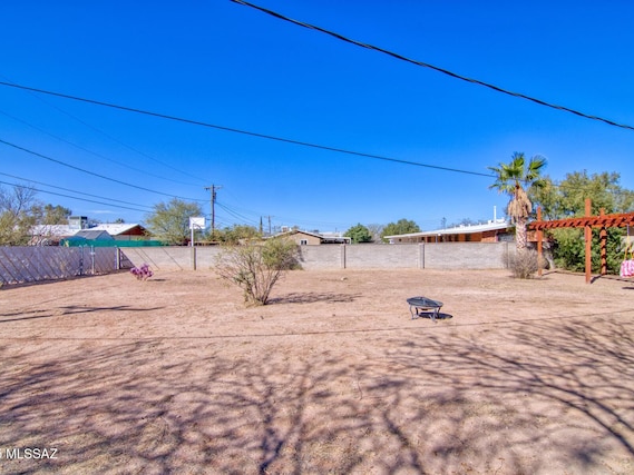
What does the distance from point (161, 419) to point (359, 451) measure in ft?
5.52

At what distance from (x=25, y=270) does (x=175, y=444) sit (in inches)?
717

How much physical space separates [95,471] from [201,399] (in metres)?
1.07

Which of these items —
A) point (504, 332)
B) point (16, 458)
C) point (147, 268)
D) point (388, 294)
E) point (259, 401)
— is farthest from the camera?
point (147, 268)

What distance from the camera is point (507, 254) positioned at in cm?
1672

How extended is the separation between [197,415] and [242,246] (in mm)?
5400

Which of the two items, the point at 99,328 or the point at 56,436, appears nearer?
the point at 56,436

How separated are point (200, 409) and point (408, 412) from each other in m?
1.85

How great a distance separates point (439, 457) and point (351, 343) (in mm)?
2762

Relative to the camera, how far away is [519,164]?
17.3 m

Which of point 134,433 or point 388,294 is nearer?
point 134,433

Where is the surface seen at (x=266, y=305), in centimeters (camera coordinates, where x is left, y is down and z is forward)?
(126, 171, 854)

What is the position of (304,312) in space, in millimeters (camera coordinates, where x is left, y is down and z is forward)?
(278, 1684, 7651)

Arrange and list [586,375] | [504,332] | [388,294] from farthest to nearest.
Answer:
[388,294] > [504,332] > [586,375]

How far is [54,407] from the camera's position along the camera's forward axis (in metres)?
3.12

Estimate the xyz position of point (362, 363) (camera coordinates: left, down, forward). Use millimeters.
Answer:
(-568, 1572, 4240)

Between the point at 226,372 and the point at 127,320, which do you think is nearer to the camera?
the point at 226,372

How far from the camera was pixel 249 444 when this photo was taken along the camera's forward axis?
254cm

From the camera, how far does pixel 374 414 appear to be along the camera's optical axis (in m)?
2.96

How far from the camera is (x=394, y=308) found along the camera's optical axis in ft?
26.3

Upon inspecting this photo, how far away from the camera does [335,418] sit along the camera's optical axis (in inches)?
114

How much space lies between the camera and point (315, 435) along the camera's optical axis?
8.70 feet

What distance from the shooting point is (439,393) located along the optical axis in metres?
3.37
